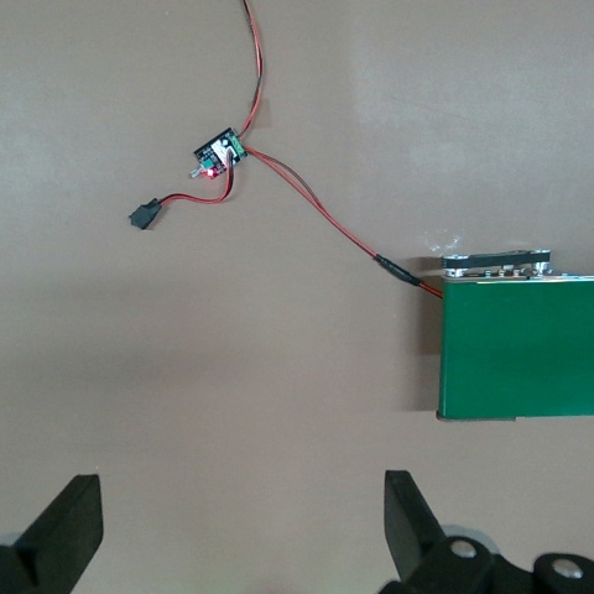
From the tips of the fingers, how far is it to the small circuit board located at (x=224, y=147)? Use a full sentence. -> The gap between the jaw tips and the small circuit board located at (x=224, y=147) is about 0.423m.
